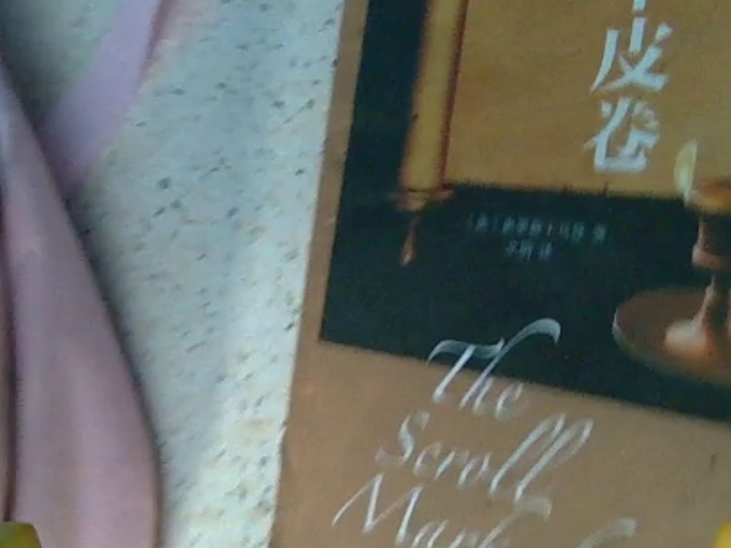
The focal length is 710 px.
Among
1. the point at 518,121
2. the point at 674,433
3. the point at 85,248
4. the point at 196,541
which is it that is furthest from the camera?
the point at 85,248

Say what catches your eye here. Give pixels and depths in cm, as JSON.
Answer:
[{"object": "book", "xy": [595, 274], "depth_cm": 14.8}]

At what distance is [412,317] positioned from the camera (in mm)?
169

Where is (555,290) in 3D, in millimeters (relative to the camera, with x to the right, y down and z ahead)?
(41, 4, 152)

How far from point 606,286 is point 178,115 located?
14.5 centimetres

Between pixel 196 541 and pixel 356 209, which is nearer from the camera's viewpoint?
pixel 356 209

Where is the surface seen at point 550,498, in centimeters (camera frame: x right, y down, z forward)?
(3.9, 4.8, 14.8)

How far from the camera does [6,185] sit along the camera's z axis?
21.6cm

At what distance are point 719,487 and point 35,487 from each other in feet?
0.540

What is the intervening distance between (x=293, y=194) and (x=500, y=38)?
72mm

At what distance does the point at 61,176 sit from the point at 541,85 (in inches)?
6.84

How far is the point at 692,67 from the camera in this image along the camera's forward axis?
0.466 ft

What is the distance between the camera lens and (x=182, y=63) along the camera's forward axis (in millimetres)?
227

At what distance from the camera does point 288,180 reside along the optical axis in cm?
20.5

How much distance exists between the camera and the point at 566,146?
15.4 centimetres

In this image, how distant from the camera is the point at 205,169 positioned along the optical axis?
219mm

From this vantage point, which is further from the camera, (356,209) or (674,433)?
(356,209)

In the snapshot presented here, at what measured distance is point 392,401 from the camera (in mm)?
170
